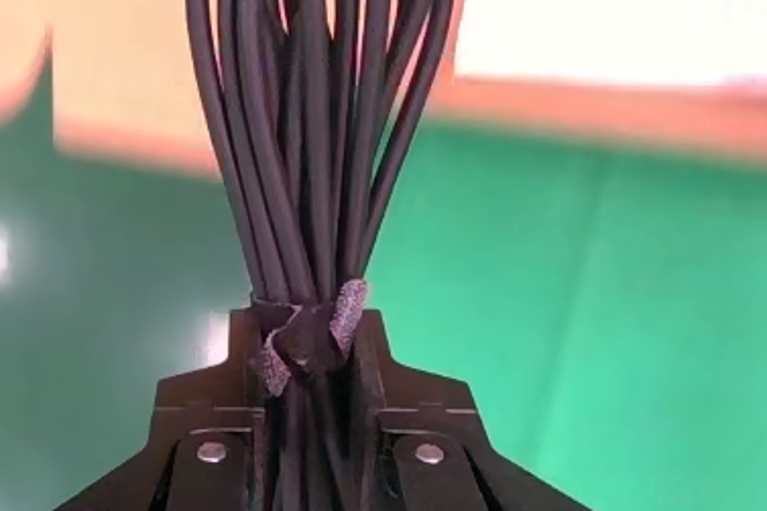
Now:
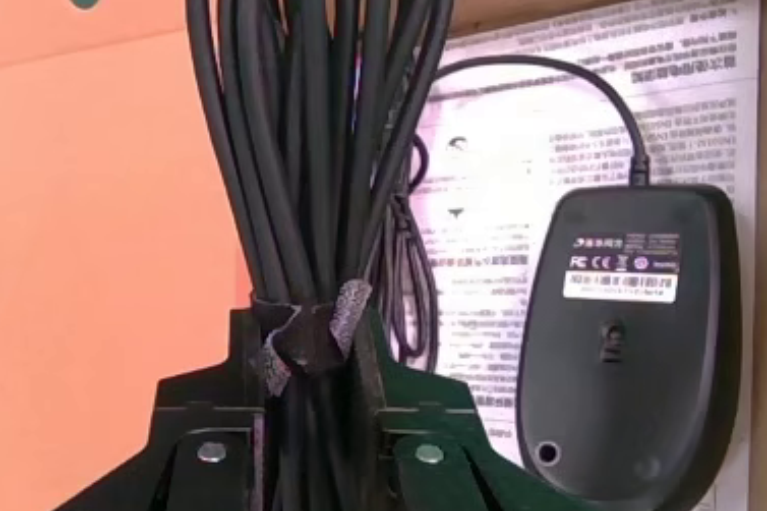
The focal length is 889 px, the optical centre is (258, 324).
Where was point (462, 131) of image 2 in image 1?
out of view
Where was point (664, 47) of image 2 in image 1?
out of view
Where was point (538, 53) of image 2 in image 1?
out of view
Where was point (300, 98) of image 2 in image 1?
moved
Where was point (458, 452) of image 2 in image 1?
on the gripper
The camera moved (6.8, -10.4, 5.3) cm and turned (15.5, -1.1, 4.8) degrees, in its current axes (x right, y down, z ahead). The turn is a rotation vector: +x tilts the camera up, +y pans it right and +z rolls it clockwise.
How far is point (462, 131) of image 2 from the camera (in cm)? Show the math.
Match in image 1: out of view, so can't triangulate
Estimated depth ≈ 30.2 cm
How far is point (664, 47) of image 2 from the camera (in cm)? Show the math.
Match in image 1: out of view, so can't triangulate
Estimated depth ≈ 26.4 cm
